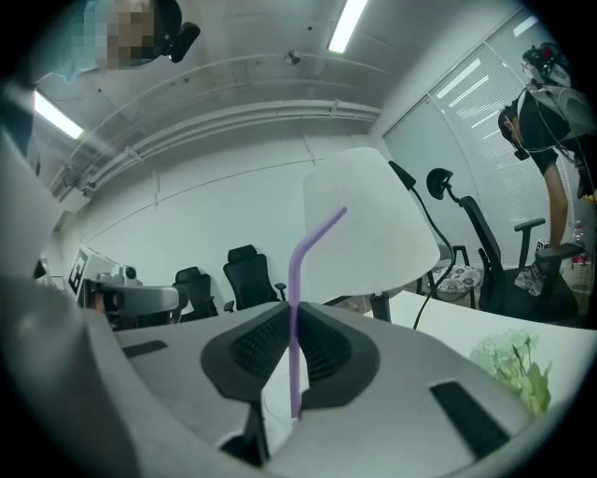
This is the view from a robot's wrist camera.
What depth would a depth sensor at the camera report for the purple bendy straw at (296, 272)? Depth: 0.3 feet.
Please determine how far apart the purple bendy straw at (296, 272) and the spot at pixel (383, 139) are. They're about 10.0 feet apart.
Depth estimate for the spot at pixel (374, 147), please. Close to 7.5 feet.
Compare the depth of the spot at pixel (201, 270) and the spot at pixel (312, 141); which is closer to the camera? The spot at pixel (201, 270) is closest.
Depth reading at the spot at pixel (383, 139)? About 6.7 feet.
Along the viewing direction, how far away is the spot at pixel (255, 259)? It's about 5.4 feet away.
